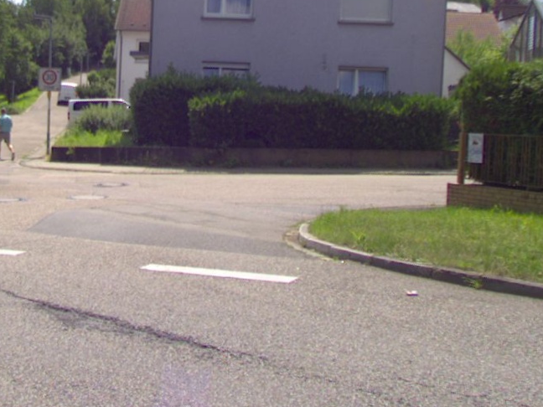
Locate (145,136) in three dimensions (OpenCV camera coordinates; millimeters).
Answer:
(-4024, -2060, 26357)

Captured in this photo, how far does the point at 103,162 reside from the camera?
1005 inches

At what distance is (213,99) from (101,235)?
14.4 meters

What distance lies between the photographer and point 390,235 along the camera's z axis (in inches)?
367

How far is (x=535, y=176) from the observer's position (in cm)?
1246

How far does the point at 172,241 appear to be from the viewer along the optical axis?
10.0 metres

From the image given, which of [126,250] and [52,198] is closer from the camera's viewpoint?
[126,250]

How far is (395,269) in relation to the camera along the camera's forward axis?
27.0 ft

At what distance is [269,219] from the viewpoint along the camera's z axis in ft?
41.4

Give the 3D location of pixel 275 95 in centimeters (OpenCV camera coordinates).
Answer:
(7, -312, 2530)

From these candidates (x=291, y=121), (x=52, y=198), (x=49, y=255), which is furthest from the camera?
(x=291, y=121)

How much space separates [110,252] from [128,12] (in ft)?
177

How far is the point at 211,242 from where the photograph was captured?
395 inches

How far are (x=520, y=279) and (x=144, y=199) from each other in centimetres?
924

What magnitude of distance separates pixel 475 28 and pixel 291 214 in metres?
66.2

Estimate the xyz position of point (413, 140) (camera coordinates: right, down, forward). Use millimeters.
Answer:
(3996, -1811, 25294)

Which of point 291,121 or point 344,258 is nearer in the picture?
point 344,258

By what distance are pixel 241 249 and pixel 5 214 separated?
16.8ft

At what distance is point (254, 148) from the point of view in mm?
24964

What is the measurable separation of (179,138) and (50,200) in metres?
11.4

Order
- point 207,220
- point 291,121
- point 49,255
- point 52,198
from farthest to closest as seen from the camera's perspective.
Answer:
point 291,121
point 52,198
point 207,220
point 49,255

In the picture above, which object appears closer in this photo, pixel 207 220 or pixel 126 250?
pixel 126 250

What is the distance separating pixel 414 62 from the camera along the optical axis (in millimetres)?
29982
